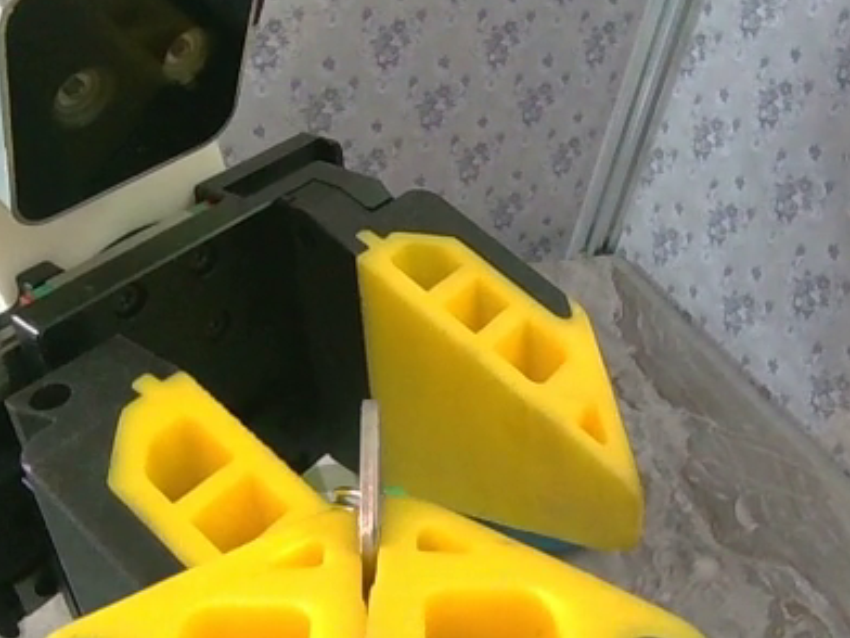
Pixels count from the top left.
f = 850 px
- Determine whether the clip @ (367, 493) is within 3 centimetres of the end-effector fingertips. (Y/N)
- Y.
